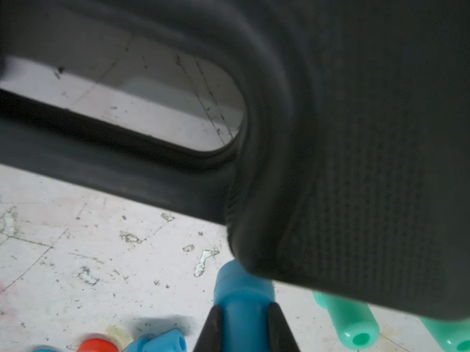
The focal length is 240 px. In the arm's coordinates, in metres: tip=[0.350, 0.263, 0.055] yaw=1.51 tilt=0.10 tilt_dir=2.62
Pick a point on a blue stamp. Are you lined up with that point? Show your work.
Blue stamp: at (243, 346)
Where the gripper would land: (242, 318)
Gap right in the picture: about 0.000 m
Gap up in the picture: about 0.007 m (as if seen from straight overhead; perspective puts the point's pixel below the landing spot)
Picture right, in the arm's axes = (cos(yaw), sin(yaw)) = (cos(1.51), sin(1.51)) = (0.061, 0.998)
Picture up, in the arm's axes = (-sin(yaw), cos(yaw)) = (-0.998, 0.061)
Move = gap right * picture right + gap up * picture up = 0.000 * (0.061, 0.998) + 0.007 * (-0.998, 0.061) = (-0.007, 0.000) m
Goal = tip + move = (0.350, 0.263) + (-0.007, 0.000) = (0.343, 0.263) m
Distance to move = sqrt((-0.007)^2 + 0.000^2) = 0.007 m
Lined up (within 0.02 m)? 0.007 < 0.02, so yes
